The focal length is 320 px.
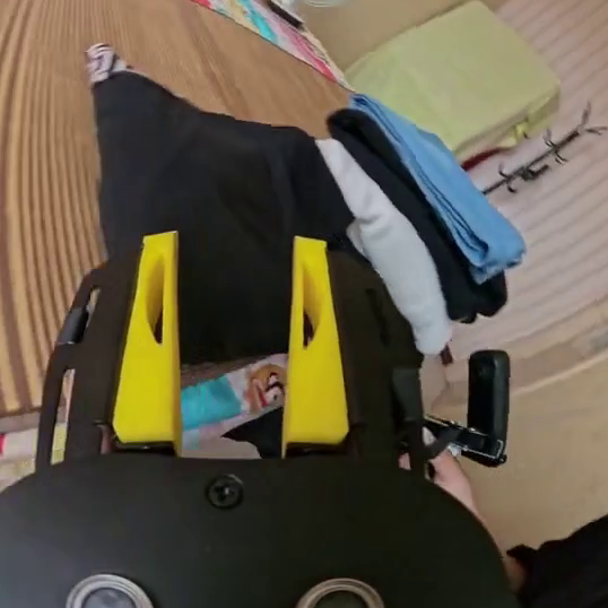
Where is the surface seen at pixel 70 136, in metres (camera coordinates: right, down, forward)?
(-0.229, -0.160, 0.228)

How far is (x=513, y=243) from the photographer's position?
40.9 cm

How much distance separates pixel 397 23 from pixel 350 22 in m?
0.411

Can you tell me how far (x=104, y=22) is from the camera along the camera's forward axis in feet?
0.989

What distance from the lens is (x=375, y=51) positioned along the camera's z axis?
1.893 meters

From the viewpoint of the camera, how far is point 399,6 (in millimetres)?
1534

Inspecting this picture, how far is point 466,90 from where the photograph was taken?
5.856 feet

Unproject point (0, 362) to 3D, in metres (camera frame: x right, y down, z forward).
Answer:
(-0.192, 0.050, 0.147)

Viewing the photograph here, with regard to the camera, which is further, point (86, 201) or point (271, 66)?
point (271, 66)

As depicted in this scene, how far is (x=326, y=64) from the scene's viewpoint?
117.8cm

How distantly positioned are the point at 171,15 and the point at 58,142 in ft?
1.697

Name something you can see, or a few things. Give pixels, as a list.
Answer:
- black shirt (201, 188)

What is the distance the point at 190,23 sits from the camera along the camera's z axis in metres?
0.494

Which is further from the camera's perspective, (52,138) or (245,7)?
(245,7)

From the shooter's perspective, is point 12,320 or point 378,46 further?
point 378,46

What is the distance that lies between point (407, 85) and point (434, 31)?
1.724 feet

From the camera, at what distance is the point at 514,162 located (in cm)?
222.1

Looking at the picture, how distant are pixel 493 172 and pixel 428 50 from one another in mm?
1130
